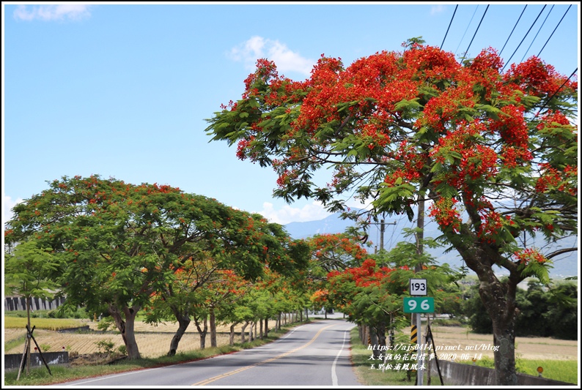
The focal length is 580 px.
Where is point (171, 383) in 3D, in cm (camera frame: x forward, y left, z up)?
(1780, 364, -578)

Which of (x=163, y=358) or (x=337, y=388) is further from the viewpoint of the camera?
(x=163, y=358)

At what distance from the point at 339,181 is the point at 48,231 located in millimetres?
15026

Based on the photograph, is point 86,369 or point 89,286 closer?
point 86,369

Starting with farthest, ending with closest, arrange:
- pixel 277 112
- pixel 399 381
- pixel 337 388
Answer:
pixel 399 381, pixel 277 112, pixel 337 388

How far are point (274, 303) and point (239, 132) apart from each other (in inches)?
1974

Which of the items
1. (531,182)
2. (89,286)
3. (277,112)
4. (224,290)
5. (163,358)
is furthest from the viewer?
(224,290)

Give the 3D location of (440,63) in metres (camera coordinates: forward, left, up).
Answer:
(15.08, -3.86, 3.42)

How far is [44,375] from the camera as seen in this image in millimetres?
19344

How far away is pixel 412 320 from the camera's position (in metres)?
20.0

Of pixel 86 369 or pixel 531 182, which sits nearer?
pixel 531 182

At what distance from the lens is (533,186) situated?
500 inches

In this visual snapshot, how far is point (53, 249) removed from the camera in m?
25.6

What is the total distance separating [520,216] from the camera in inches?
571

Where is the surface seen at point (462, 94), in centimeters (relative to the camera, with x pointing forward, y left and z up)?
(1298, -382, 224)

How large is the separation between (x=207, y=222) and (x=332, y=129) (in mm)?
13704

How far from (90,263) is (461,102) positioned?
18038mm

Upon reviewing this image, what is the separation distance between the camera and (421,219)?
21.7 m

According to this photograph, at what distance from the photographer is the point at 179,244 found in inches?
1128

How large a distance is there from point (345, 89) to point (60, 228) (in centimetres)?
1718

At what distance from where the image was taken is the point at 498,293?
16.2 meters

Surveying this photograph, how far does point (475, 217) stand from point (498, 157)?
89.0 inches

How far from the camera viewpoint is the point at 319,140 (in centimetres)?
1423
